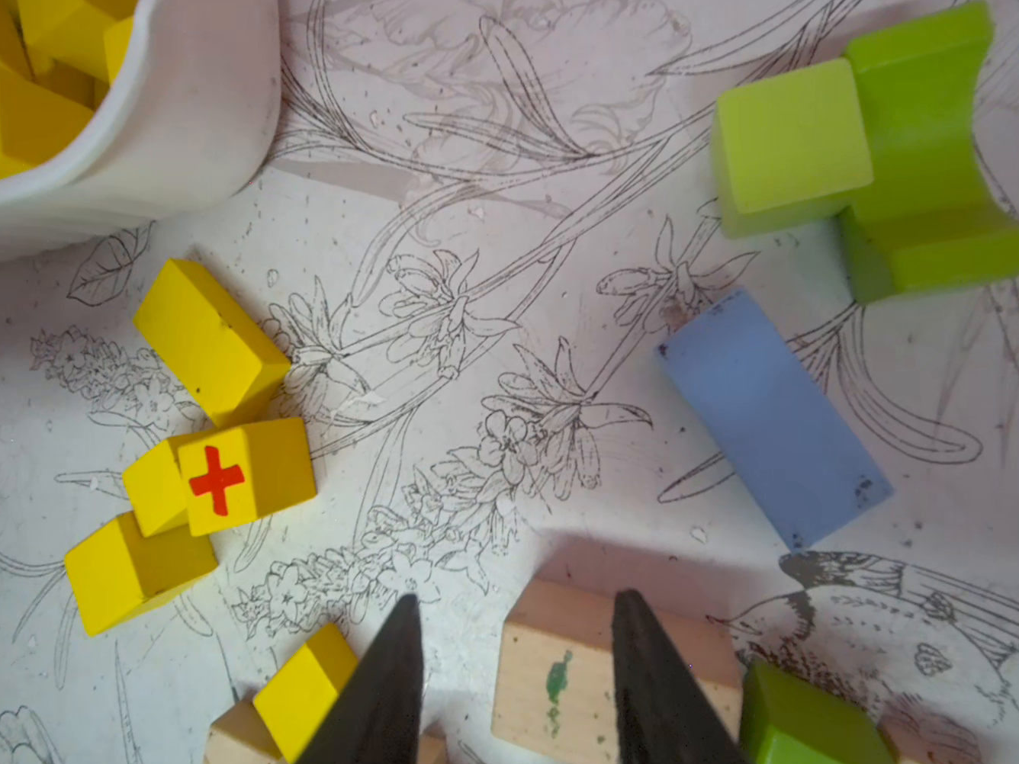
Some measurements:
The blue block seen at (811, 476), compared to the yellow cube seen at (130, 571), appears on the right side in the image.
Left/right direction to push the yellow block seen at (3, 123) to the blue block seen at (811, 476): right.
In image terms, the vertical direction the yellow block seen at (3, 123) must move to reach the yellow cube seen at (130, 571) is down.
